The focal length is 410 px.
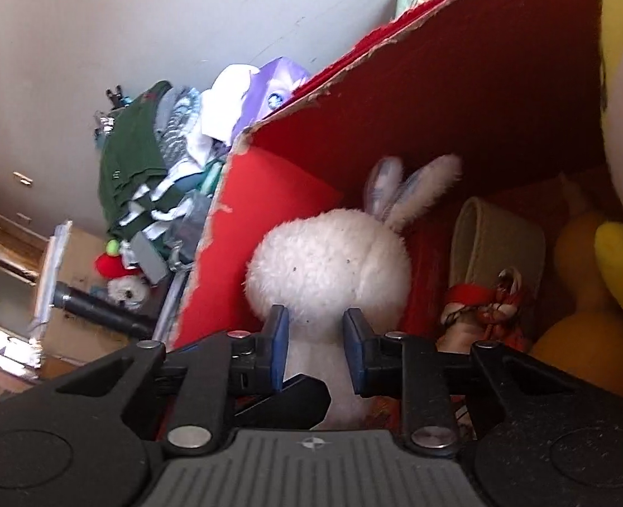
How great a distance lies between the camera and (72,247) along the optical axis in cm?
104.4

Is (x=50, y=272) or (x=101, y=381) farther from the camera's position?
(x=50, y=272)

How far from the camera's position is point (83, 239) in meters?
1.073

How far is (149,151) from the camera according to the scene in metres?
0.598

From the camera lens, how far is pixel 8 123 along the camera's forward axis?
1020 millimetres

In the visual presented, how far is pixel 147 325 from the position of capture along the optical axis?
801 mm

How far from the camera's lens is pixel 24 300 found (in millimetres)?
3201

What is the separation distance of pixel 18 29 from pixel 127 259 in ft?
1.943

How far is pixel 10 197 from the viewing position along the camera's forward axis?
164.0 cm

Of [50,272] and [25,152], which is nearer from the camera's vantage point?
[50,272]

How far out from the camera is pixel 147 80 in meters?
0.779

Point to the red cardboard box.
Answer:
(474,86)

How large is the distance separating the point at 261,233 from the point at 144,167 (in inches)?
16.38

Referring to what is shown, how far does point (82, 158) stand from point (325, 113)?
46.14 inches

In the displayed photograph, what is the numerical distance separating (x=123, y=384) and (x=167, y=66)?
31.83 inches

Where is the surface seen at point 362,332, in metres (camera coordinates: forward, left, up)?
(0.114, -0.014, -0.022)

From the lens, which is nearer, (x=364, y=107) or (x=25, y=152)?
(x=364, y=107)

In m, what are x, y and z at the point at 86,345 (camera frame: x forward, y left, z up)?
(1.033, 0.630, -0.270)
